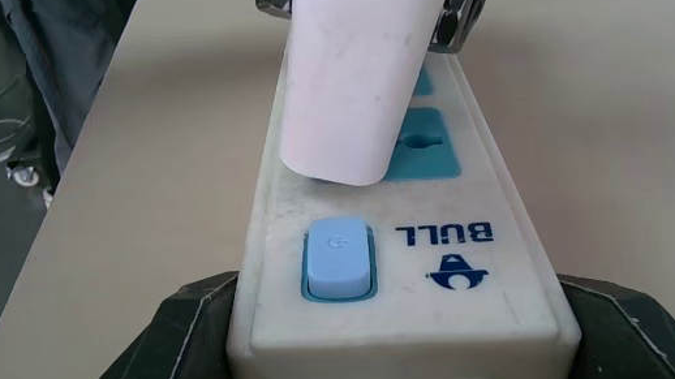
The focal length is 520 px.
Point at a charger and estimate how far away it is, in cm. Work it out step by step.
Pixel: (360, 59)
Endpoints: (287, 45), (424, 58)
Apparent size = √((424 − 287)² + (58 − 45)²) = 138 px
True size ≈ 2.4 cm
Depth = focal length × true size / apparent size = 520 × 2.4 / 138 = 9.0 cm
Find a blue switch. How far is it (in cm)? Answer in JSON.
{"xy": [336, 258], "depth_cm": 8.8}
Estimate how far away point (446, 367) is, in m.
0.08
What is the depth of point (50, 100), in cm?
84.4
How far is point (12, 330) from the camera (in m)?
0.15
